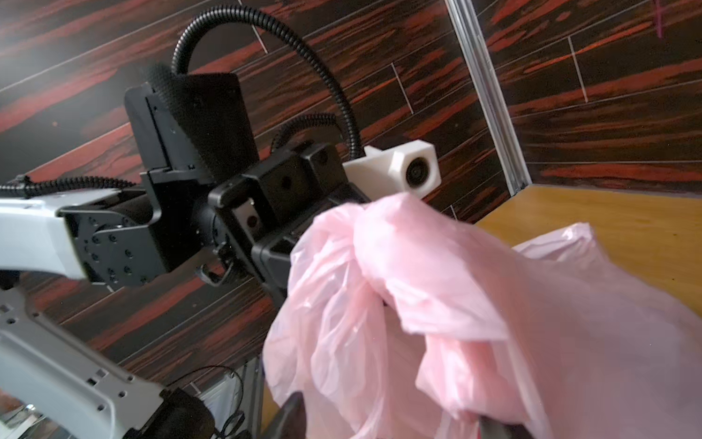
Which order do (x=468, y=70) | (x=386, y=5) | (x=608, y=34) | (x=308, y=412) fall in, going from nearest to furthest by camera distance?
1. (x=308, y=412)
2. (x=608, y=34)
3. (x=386, y=5)
4. (x=468, y=70)

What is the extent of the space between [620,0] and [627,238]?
311 mm

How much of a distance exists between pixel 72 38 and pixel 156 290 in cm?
42.2

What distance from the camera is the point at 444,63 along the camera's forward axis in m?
0.711

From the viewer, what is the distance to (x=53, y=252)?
263 millimetres

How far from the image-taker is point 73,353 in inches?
13.89

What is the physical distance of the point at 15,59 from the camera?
1.878 feet

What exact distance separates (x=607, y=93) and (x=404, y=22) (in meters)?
0.421

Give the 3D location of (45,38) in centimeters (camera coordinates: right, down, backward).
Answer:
(-48.2, -27.0, -57.5)

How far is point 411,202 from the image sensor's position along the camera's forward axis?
3.61 inches

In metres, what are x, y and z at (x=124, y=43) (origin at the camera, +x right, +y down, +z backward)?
(-0.380, -0.280, -0.595)

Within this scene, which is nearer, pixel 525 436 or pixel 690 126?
pixel 525 436

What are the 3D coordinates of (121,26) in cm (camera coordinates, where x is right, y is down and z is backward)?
(-38.2, -30.6, -59.1)

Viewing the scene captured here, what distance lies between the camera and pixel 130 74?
60.3 cm

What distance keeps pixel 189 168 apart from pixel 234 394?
1.780 ft

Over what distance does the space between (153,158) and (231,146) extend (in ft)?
0.192

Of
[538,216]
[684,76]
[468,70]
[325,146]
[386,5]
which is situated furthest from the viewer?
[468,70]

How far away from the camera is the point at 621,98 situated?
458mm

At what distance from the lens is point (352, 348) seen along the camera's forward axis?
0.116 meters

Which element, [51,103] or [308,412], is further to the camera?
[51,103]

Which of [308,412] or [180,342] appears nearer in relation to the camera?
[308,412]

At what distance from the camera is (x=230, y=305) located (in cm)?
69.4

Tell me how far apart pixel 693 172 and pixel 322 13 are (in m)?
0.690
